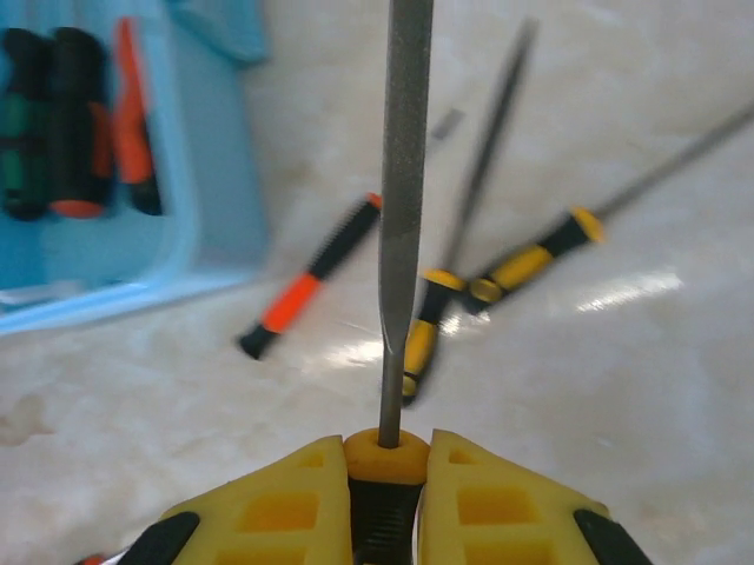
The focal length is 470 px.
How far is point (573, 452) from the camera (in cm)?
18.9
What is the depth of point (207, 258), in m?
0.17
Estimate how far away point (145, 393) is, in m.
0.24
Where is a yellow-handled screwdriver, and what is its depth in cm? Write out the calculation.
Position in the image: (443, 285)
Edge pixels: (409, 404), (506, 61)
Span in the image = sqrt((506 - 409)**2 + (404 - 61)**2) = 356 px
Physical span ~ 15.4 cm
Depth = focal length * physical span / span in the image = 470 * 15.4 / 356 = 20.3 cm
